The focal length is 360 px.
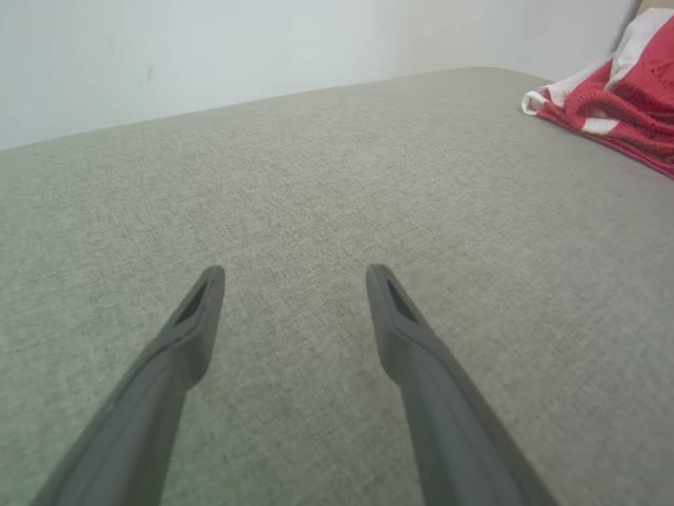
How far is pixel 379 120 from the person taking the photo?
263mm

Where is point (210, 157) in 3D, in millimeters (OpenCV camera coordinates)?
(-72, -55, 198)

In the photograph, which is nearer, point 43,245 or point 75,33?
point 43,245

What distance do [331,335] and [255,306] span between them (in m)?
0.03

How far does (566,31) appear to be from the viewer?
904mm

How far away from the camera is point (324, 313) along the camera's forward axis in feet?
0.40

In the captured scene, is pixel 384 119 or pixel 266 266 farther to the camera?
pixel 384 119

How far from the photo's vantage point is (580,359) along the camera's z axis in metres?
0.13

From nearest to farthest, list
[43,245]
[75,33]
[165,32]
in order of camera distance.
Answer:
[43,245] < [75,33] < [165,32]

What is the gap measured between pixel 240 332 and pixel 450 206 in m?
0.12

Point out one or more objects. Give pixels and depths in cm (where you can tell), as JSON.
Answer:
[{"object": "pale wall", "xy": [119, 62], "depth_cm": 39.4}, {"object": "garment", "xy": [662, 99]}]

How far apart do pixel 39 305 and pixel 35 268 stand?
0.82 inches

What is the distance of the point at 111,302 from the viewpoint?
112 mm

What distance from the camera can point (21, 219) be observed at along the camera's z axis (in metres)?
0.14

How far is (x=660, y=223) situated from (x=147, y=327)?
258mm

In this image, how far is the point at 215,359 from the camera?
0.338ft

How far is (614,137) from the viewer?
275 mm

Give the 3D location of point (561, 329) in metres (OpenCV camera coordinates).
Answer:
(0.080, 0.028, 0.134)
